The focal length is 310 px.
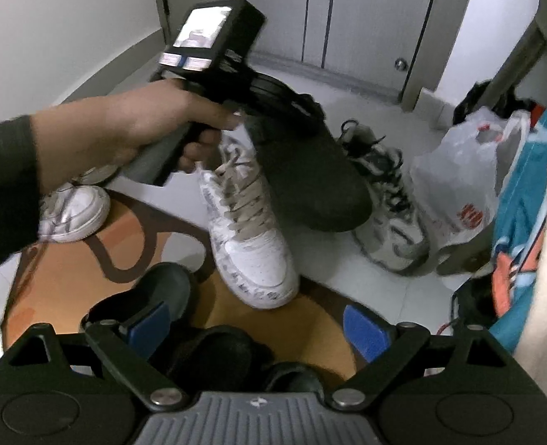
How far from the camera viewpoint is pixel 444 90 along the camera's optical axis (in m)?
0.568

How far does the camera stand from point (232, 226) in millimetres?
412

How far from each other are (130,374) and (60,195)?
521 millimetres

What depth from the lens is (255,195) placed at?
0.418m

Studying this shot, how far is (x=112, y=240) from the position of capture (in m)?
0.473

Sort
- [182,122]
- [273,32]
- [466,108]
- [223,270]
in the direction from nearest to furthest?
[182,122], [223,270], [466,108], [273,32]

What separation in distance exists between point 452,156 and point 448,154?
0.011 meters

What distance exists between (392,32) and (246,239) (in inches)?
20.67

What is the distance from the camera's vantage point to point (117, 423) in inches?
1.71

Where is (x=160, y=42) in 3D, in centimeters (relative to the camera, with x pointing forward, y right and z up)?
(77.0, -33.1, 54.2)

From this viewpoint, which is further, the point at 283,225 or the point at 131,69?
the point at 131,69

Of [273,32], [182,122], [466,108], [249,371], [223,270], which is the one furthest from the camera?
[273,32]

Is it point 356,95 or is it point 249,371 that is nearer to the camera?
point 249,371

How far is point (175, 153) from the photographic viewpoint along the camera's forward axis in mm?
228

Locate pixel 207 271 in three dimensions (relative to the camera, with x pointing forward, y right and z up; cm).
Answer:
(45.5, -9.8, -7.3)

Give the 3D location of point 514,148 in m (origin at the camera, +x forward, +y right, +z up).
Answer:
(0.317, 0.328, 0.103)

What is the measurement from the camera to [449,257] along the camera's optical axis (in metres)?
0.441

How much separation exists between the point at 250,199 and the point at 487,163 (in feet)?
1.130

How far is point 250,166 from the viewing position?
427 mm

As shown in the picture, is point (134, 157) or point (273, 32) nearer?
point (134, 157)

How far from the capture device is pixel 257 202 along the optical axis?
1.369 feet

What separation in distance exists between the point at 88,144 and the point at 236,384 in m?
0.293

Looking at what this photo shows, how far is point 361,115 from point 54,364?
27.61 inches
